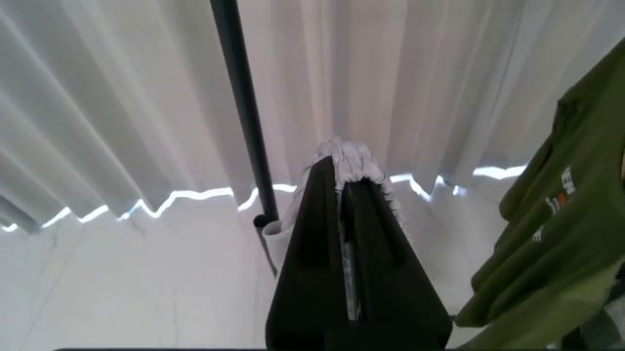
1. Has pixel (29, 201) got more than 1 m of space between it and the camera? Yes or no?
yes
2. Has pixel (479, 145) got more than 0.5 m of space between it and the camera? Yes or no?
yes
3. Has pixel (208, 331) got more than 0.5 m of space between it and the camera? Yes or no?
yes
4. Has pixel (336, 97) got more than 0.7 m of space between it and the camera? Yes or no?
yes
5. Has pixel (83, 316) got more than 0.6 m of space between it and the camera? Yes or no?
yes
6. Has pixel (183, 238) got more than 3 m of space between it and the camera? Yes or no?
no
